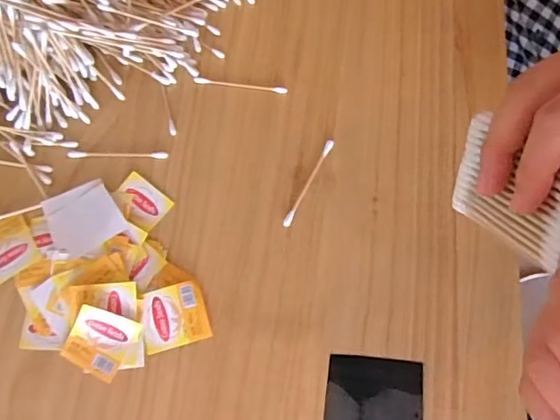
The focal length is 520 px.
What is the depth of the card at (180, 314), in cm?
33.8
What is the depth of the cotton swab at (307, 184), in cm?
36.8
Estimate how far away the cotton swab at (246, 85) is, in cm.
39.4
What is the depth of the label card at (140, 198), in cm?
36.5
